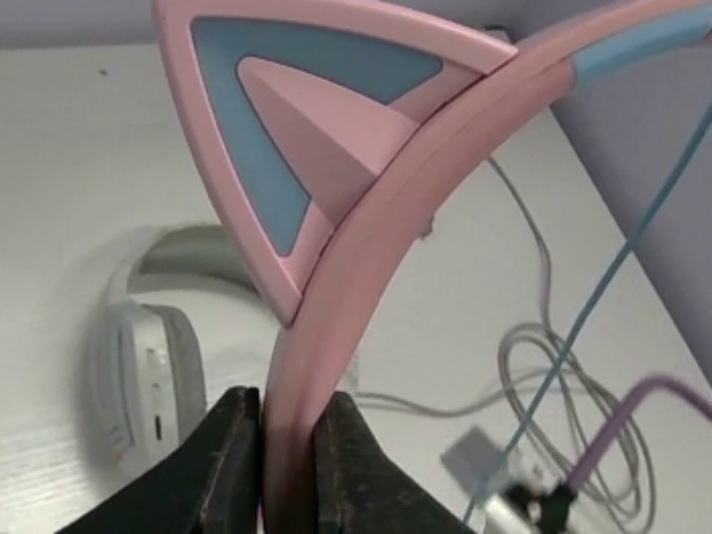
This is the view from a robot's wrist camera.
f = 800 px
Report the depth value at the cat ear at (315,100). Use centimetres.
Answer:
11.7
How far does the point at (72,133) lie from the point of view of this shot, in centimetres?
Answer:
62.1
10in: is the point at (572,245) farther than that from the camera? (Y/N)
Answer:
Y
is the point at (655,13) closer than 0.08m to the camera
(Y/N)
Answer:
N
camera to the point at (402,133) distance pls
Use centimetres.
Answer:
12.0
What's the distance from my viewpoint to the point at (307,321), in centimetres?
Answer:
12.0
